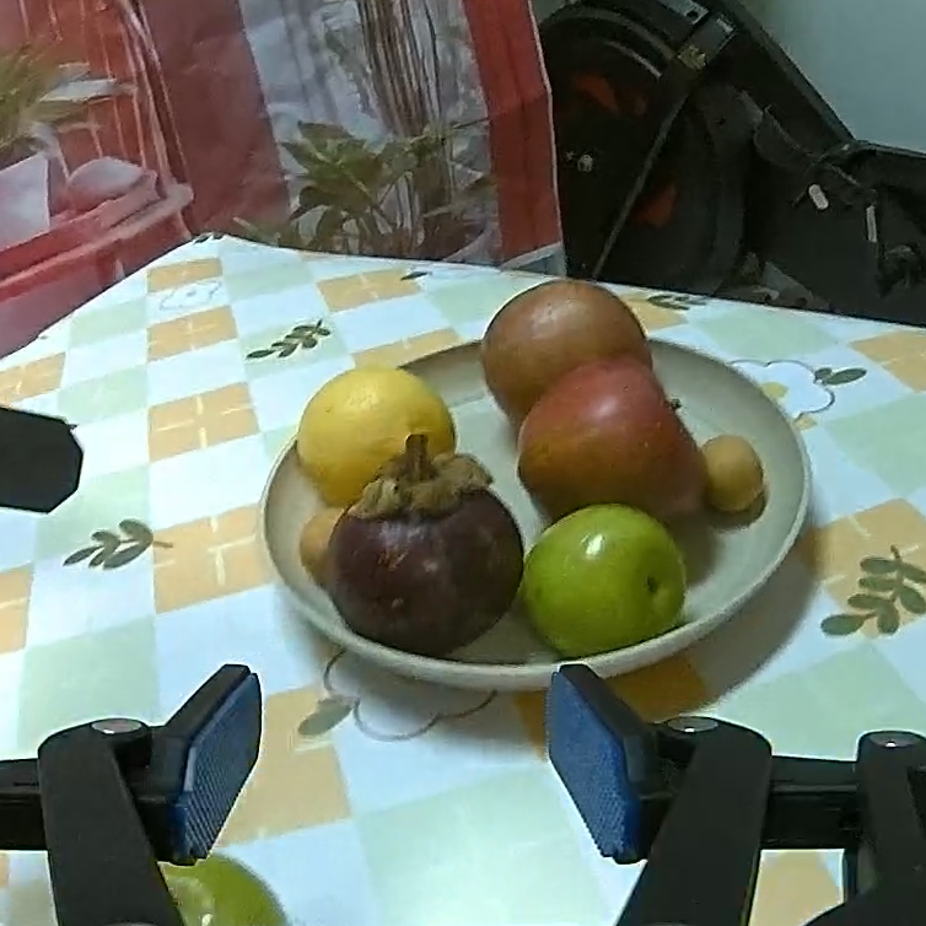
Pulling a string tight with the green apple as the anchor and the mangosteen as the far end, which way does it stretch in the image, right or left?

left

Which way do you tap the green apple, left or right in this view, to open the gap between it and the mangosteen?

right

